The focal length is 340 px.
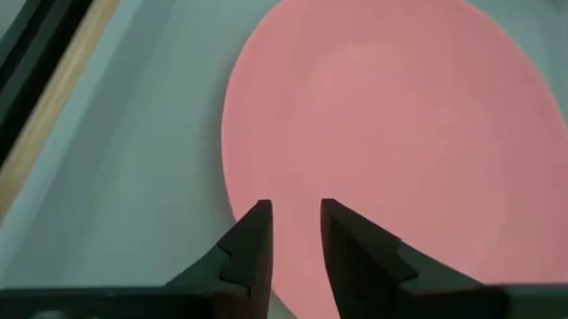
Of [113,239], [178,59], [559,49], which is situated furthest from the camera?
[559,49]

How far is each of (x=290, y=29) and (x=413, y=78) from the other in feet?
0.303

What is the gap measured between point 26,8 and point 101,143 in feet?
0.259

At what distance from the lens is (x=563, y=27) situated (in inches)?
11.80

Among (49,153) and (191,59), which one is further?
(191,59)

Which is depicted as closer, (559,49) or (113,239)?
(113,239)

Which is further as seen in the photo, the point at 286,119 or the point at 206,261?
the point at 286,119

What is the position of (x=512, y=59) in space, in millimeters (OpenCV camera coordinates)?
(162, -71, 244)

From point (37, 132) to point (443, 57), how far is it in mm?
250

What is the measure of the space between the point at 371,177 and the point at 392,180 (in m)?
0.015

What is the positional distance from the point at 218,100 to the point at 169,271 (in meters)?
0.094

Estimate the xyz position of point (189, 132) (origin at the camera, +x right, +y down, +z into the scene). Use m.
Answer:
(-0.051, -0.015, 0.181)

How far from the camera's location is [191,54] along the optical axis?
19.2 centimetres

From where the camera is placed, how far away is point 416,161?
216 mm

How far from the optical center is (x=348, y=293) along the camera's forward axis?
84mm

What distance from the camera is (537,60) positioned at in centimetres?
28.4

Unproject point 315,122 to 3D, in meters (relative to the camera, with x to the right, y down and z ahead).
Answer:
(0.018, -0.021, 0.198)

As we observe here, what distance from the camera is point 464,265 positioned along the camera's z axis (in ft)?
0.681

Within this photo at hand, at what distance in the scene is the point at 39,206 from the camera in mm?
132

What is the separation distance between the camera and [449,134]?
23.0cm

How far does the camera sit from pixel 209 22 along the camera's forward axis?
0.656 feet

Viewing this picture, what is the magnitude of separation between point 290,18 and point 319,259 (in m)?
0.136

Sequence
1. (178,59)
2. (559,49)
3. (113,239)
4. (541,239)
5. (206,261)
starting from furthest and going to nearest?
(559,49)
(541,239)
(178,59)
(113,239)
(206,261)
